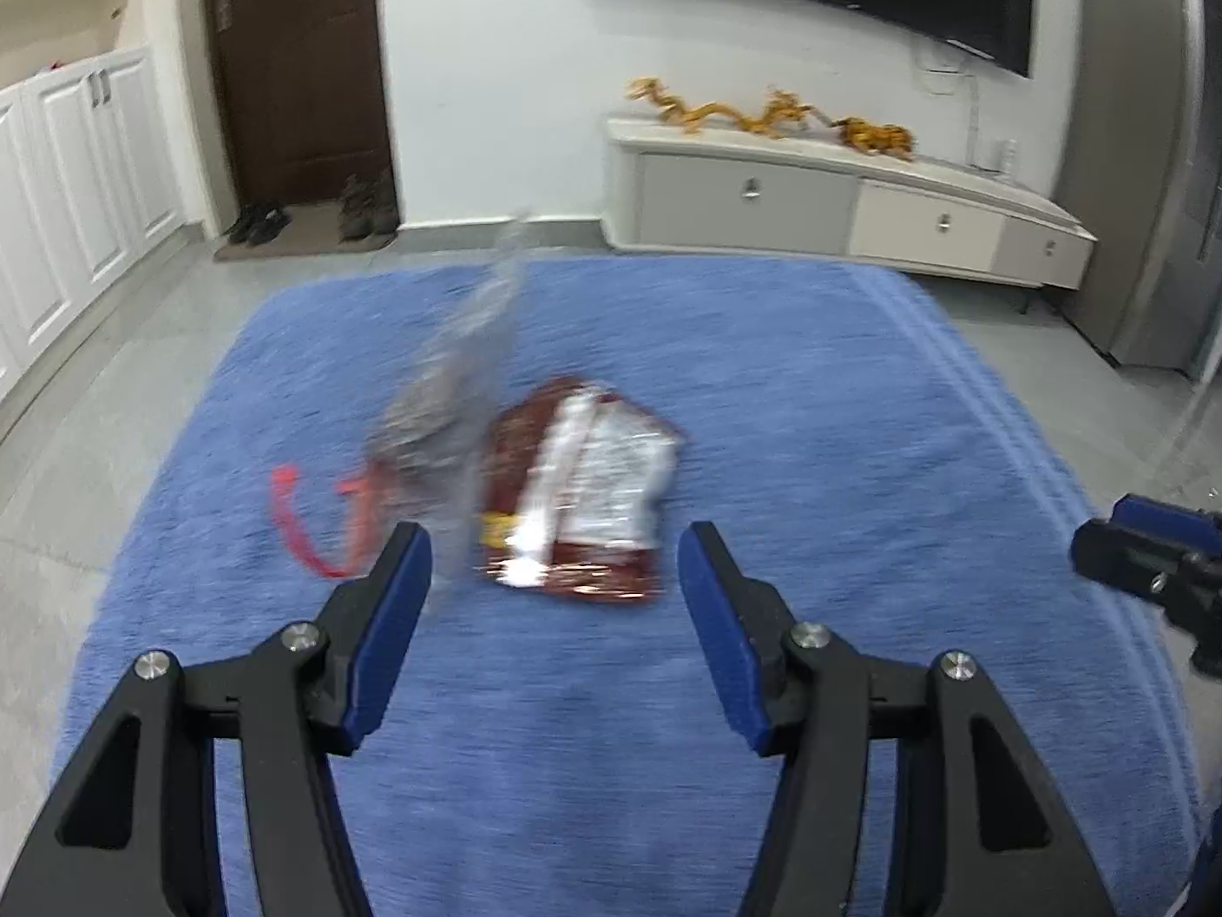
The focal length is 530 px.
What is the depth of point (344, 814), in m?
0.13
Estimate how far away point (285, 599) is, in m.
0.20
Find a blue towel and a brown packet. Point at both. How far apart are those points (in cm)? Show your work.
Blue towel: pixel (555, 773), depth: about 15.2 cm
Brown packet: pixel (580, 464), depth: about 23.4 cm
Offset across the image: about 10.2 cm
Depth offset = 23.4 - 15.2 = 8.2 cm
Distance = sqrt(offset across the image^2 + depth offset^2) = sqrt(10.2^2 + 8.2^2) = 13.1 cm
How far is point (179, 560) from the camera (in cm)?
21.1
